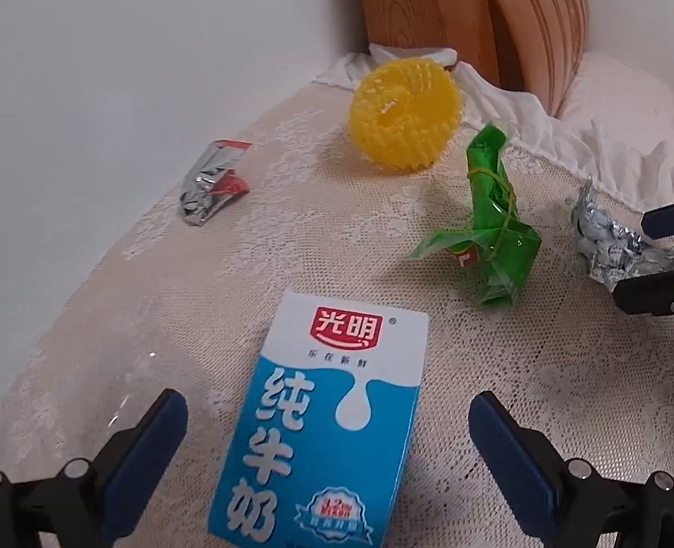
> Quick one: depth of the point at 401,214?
21.2 centimetres
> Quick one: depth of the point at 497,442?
8.6 centimetres
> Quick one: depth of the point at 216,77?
25.0 centimetres
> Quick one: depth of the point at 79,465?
5.8 centimetres
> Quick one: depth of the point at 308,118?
29.0 centimetres
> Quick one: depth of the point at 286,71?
30.1 centimetres
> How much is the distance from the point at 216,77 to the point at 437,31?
20.8 centimetres
